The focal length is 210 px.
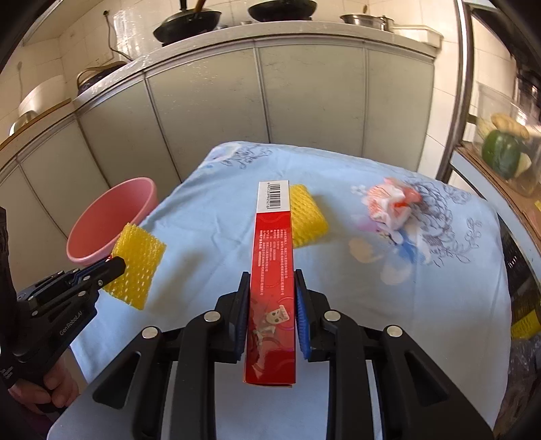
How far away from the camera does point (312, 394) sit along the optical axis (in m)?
0.12

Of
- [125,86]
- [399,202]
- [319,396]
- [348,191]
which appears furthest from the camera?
[125,86]

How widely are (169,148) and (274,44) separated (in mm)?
554

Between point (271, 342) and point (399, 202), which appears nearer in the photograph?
point (271, 342)

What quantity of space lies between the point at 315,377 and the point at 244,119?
763 millimetres

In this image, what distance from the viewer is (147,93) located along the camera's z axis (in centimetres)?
54.8

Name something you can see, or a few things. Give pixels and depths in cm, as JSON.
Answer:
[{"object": "red box", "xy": [272, 270], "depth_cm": 11.1}, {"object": "crumpled wrapper", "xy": [388, 202], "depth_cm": 18.8}]

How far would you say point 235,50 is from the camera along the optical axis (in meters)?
0.50

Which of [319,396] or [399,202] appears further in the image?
[399,202]

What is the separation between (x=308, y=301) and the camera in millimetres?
87

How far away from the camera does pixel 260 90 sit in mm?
618

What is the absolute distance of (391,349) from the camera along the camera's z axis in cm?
5.4

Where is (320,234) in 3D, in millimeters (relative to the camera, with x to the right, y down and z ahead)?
(54, 13, 222)

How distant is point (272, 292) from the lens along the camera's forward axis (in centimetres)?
10.2

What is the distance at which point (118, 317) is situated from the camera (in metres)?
0.17

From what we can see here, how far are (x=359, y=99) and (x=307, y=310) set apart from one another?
84.2cm

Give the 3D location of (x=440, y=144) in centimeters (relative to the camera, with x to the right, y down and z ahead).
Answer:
(79.4, -36.8, 68.0)

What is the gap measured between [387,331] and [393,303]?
0.409 ft
